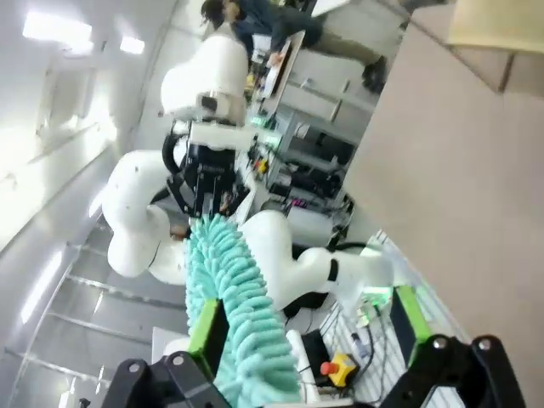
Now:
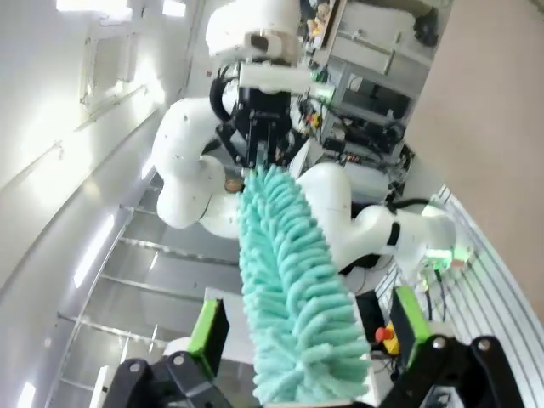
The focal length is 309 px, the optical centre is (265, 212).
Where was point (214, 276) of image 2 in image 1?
[160, 318]
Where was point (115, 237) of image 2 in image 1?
[62, 274]
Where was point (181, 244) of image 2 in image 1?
[127, 285]
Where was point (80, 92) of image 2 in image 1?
[36, 123]
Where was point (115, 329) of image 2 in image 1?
[62, 367]
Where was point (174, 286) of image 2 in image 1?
[120, 326]
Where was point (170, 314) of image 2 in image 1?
[116, 355]
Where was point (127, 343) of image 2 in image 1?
[74, 382]
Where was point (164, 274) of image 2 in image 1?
[110, 315]
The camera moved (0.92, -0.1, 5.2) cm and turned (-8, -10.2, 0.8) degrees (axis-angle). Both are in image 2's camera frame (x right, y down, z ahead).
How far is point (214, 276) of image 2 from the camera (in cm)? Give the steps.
Match in image 1: (160, 318)
Lens distortion: too large to triangulate
Depth by eye ~ 340.6 cm
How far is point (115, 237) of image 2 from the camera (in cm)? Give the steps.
Match in image 1: (62, 274)
Lens distortion: too large to triangulate
Depth by eye ~ 331.0 cm
